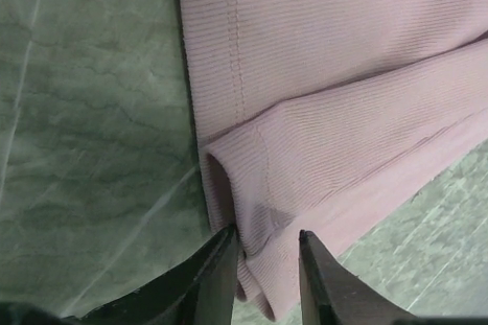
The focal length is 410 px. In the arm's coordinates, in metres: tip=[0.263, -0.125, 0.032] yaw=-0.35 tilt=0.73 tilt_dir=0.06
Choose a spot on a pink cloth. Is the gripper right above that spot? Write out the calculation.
Pink cloth: at (355, 61)
Going straight down, the gripper lands at: (249, 221)
Gap right in the image ≈ 0.057 m
Gap up in the image ≈ 0.048 m
Image right, in the arm's axes = (cos(yaw), sin(yaw)) = (cos(-0.35), sin(-0.35)) = (0.939, -0.343)
Image up, in the arm's axes = (-sin(yaw), cos(yaw)) = (0.343, 0.939)
Move = gap right × image right + gap up × image up = 0.057 × (0.939, -0.343) + 0.048 × (0.343, 0.939) = (0.070, 0.026) m
Goal = tip + move = (0.263, -0.125) + (0.070, 0.026) = (0.333, -0.099) m
Distance to move = √(0.070² + 0.026²) = 0.075 m
Lined up (within 0.02 m)? 0.075 ≥ 0.02, so no
